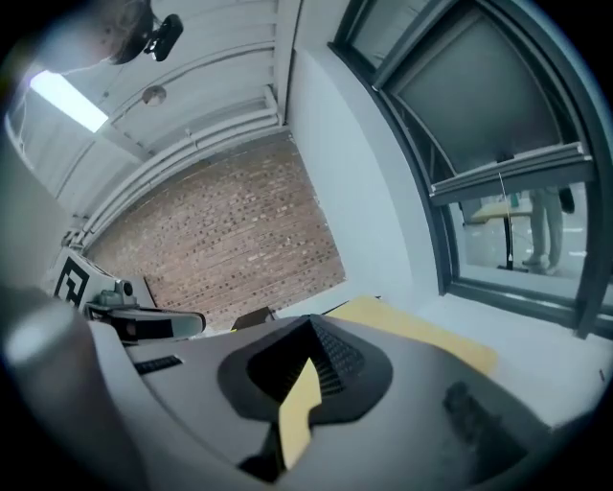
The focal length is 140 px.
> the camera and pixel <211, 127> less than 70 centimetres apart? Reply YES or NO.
NO.
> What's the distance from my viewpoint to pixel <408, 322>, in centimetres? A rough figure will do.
Approximately 39 centimetres.
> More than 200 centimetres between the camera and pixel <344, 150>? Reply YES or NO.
NO.
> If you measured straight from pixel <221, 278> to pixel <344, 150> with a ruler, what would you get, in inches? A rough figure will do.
I get 74 inches.
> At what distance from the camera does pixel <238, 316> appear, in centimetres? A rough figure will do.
Pixel <238, 316> sits about 168 centimetres away.
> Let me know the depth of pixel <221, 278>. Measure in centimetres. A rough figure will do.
164 centimetres from the camera.
